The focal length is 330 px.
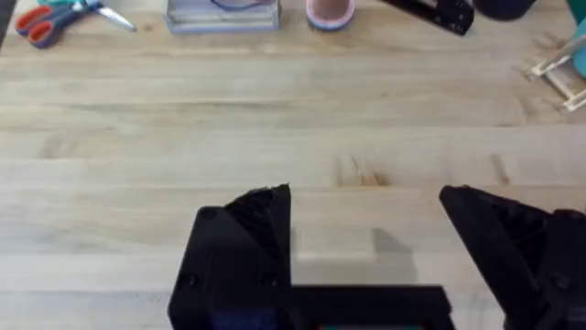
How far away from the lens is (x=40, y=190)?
1.566 feet

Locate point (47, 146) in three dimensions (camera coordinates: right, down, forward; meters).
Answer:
(-0.365, -0.033, 0.500)

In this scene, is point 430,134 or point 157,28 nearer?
point 430,134

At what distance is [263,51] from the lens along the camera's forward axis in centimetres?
54.4

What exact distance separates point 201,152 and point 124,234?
0.152m

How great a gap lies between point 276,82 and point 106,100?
0.267m

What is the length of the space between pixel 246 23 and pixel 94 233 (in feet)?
1.296

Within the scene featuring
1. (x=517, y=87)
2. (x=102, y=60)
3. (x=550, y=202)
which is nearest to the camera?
(x=550, y=202)

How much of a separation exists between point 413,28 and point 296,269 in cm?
42.7

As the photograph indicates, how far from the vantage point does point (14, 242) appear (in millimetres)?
455

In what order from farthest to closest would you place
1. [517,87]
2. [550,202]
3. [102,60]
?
[102,60]
[517,87]
[550,202]

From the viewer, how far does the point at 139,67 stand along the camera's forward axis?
541mm

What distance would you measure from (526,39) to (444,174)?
0.914 ft

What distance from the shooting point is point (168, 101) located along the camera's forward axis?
1.700 feet

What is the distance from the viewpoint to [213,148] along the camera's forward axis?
49.0 centimetres

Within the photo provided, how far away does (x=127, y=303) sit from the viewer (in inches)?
16.74

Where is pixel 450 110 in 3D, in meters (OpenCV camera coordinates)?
(0.238, -0.086, 0.498)

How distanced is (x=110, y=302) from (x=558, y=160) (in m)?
0.634

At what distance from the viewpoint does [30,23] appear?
1.849 feet

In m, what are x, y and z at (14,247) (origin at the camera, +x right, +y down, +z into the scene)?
(-0.375, 0.107, 0.453)

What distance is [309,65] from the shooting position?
0.532 m

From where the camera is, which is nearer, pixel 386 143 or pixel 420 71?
pixel 386 143

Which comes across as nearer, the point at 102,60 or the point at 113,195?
the point at 113,195
